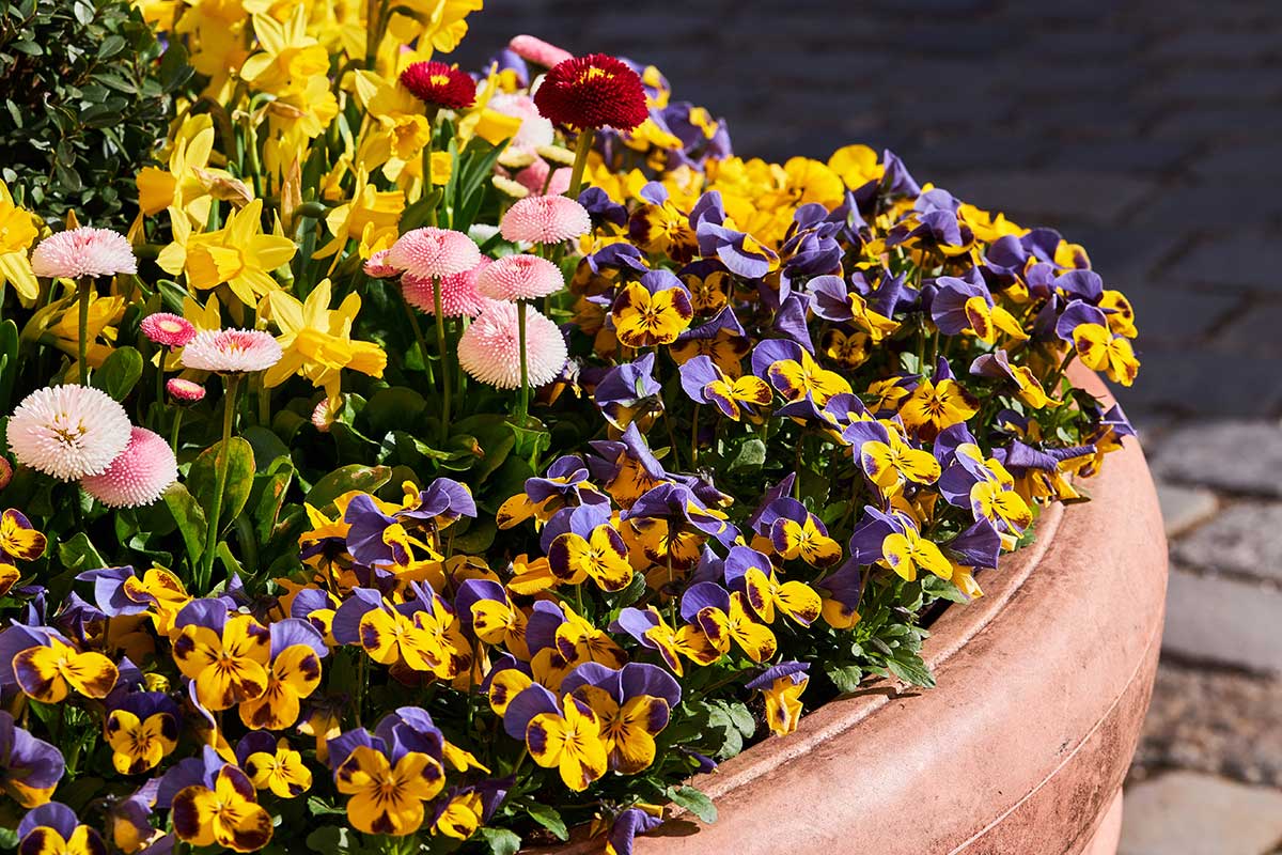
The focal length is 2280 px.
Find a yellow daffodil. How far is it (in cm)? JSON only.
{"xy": [319, 340], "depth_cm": 85.1}
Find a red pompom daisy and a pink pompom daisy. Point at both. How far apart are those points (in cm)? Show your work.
Red pompom daisy: pixel (592, 94), depth: about 91.0 cm
Pink pompom daisy: pixel (505, 348), depth: about 87.8 cm
Difference in the image plane: about 10.8 cm
Depth difference = 91.0 - 87.8 = 3.2 cm
Total distance = sqrt(difference in the image plane^2 + depth difference^2) = sqrt(10.8^2 + 3.2^2) = 11.3 cm
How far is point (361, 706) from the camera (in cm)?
80.8
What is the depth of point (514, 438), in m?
0.896
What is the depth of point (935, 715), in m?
0.826
